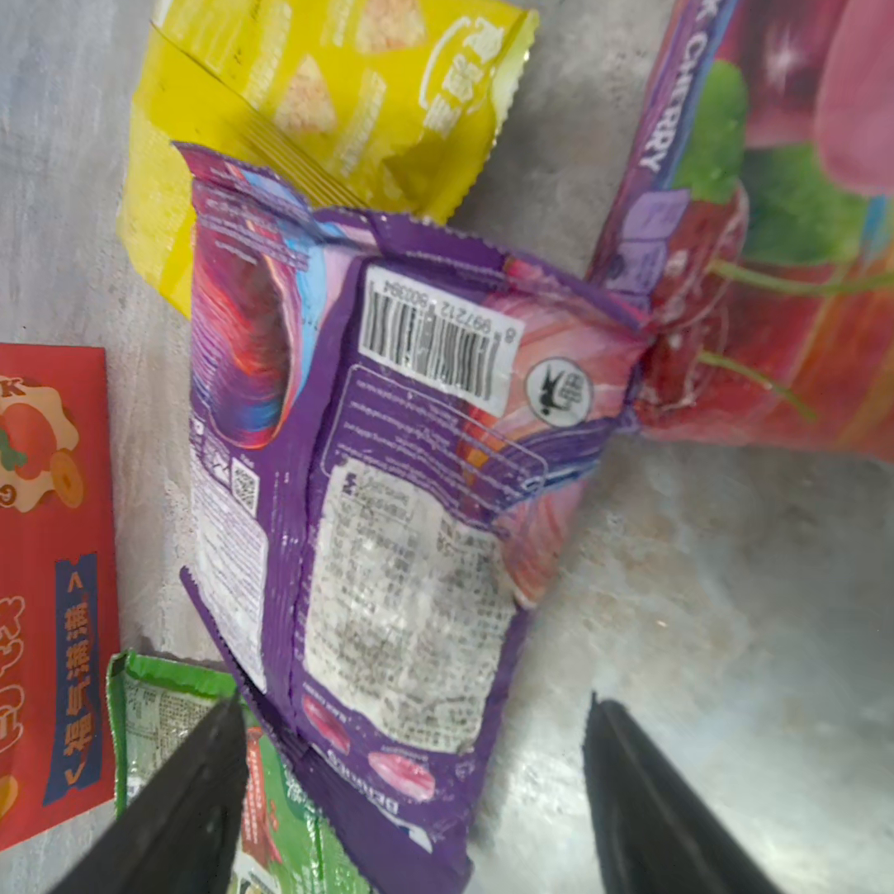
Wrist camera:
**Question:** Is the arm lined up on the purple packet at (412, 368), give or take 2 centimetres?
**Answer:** no

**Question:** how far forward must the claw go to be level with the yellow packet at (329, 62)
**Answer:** 11.3 centimetres

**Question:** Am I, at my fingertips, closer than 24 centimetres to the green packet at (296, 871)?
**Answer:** yes

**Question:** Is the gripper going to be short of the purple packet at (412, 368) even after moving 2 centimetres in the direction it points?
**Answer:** yes

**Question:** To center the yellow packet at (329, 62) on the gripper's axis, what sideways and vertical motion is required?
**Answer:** 2.1 centimetres to the left and 10.0 centimetres up

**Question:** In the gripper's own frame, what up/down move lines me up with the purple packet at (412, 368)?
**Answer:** 4.4 centimetres up

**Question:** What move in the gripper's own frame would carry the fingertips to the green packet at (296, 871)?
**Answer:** 4.0 centimetres to the left, 12.9 centimetres down and 4.3 centimetres forward

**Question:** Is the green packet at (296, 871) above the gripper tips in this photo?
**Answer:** no

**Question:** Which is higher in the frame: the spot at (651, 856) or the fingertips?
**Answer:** the fingertips

